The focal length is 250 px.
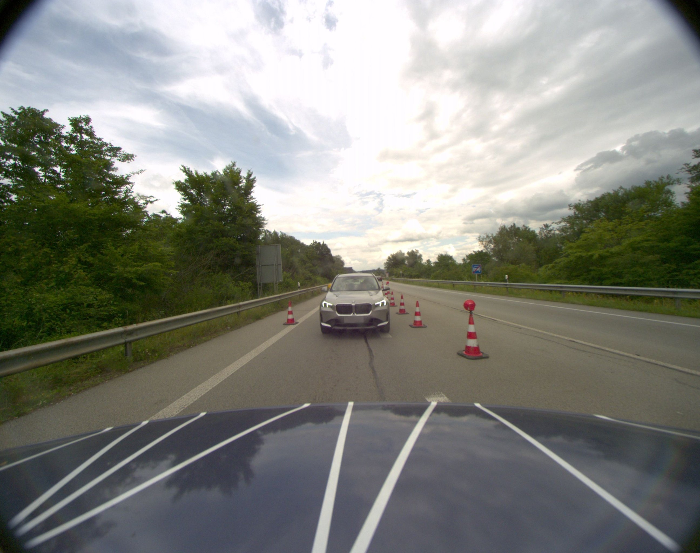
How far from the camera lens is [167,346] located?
18.2 ft

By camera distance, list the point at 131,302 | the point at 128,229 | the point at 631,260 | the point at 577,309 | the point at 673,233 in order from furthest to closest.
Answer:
the point at 673,233 → the point at 631,260 → the point at 577,309 → the point at 128,229 → the point at 131,302

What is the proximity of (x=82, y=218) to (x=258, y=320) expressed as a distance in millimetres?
5550

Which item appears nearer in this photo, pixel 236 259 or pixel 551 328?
pixel 551 328

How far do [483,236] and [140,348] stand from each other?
52.6 metres

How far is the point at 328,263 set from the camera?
50271 mm

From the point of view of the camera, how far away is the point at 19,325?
4496mm

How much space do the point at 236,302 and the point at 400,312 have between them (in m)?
8.03

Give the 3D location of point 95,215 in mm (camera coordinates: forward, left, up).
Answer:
(6681, 6958, 1721)

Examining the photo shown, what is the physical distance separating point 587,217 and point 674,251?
207 ft

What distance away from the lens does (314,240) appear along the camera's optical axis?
50.8m

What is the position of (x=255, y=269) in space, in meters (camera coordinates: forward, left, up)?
(16.16, 6.34, 0.61)

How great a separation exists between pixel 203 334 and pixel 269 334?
176cm

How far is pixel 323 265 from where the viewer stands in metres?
49.3

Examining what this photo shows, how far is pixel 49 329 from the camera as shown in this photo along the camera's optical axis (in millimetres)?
5053

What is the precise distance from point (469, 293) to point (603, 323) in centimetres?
1105

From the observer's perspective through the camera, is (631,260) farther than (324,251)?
No

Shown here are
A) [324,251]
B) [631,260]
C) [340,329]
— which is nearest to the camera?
[340,329]

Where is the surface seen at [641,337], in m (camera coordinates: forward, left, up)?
(5.85, -6.92, -1.38)

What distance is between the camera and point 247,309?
29.7ft

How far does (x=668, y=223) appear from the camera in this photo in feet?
43.5

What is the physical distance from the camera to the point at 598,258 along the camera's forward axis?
1501cm
